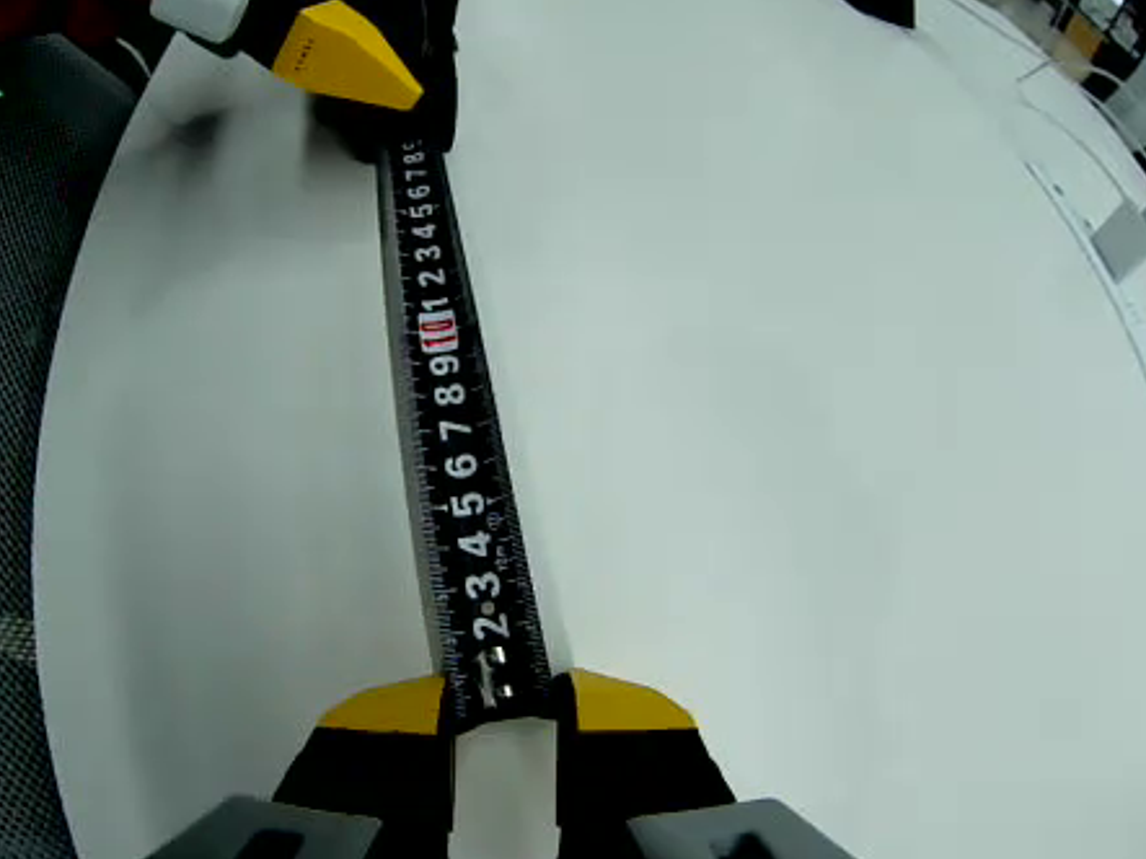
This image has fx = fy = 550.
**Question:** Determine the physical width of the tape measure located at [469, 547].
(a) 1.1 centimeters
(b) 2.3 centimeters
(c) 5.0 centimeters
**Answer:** b

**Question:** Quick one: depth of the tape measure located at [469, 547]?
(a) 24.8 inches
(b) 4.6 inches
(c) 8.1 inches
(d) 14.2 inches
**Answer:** b

